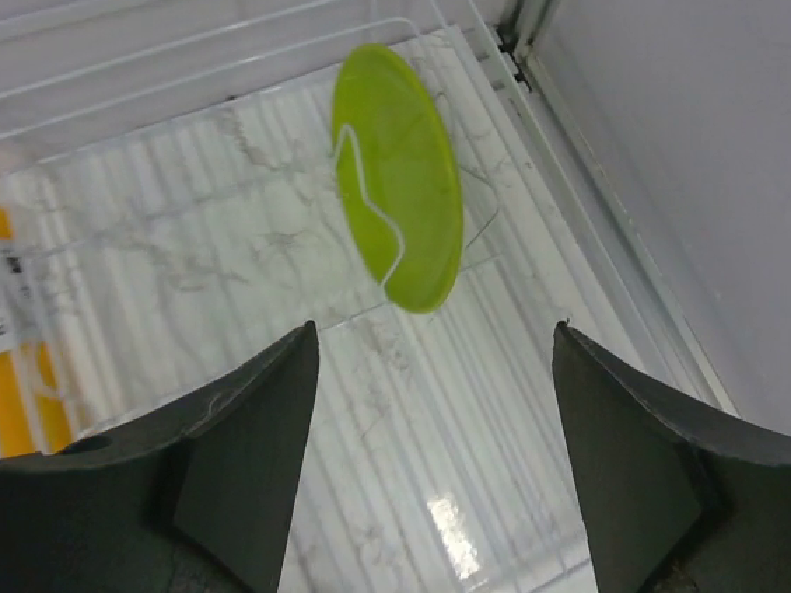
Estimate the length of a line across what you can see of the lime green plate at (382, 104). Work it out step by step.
True size ≈ 14.2 cm
Edge pixels: (376, 45), (420, 311)
Size in the image = √((420 - 376)² + (311 - 45)²) = 270 px
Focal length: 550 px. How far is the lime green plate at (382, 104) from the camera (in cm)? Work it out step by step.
Distance = focal length × true size / size in the image = 550 × 14.2 / 270 = 28.9 cm
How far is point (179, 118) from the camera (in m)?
0.384
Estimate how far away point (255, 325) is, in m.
0.355
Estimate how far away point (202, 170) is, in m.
0.377
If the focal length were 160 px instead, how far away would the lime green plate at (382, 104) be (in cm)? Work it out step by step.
Distance = focal length × true size / size in the image = 160 × 14.2 / 270 = 8.4 cm
